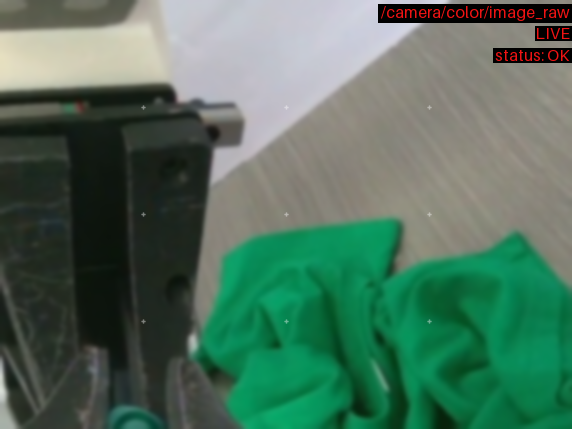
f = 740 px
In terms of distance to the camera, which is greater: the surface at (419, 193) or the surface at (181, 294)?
The surface at (419, 193)

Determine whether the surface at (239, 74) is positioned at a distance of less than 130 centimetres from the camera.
Yes

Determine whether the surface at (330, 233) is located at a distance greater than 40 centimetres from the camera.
Yes

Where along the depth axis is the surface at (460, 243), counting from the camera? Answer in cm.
49.8 centimetres

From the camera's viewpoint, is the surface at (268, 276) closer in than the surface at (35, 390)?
No

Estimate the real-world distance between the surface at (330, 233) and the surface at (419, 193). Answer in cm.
6.8 centimetres

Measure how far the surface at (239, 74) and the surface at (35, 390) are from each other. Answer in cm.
58.3 centimetres

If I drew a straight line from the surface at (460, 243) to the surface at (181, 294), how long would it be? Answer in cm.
33.9 centimetres

